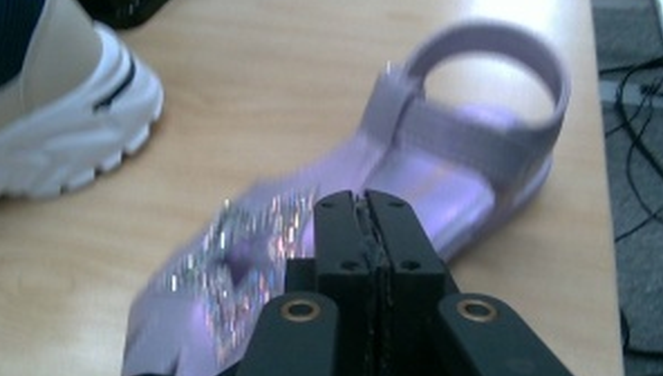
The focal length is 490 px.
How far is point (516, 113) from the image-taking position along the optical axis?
23.5 cm

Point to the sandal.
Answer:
(437, 146)

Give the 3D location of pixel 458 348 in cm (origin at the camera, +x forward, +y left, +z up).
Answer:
(6.3, -1.6, -2.1)

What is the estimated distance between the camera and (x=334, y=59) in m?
0.280

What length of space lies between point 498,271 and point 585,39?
168 mm

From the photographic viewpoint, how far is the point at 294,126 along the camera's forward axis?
24.1 cm

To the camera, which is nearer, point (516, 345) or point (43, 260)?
point (516, 345)

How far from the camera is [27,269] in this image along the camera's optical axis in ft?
0.625

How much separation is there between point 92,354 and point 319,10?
0.814ft

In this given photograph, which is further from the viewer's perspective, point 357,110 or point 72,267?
point 357,110

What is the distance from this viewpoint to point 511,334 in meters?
0.065

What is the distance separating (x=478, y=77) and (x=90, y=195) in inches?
7.83

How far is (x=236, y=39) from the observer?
0.306 metres

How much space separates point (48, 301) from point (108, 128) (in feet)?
0.261

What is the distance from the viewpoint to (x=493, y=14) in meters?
0.300

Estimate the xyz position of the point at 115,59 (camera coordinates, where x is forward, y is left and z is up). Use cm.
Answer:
(22.0, 9.9, 5.9)

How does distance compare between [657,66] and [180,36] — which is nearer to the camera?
[180,36]

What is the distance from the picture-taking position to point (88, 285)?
0.602 feet
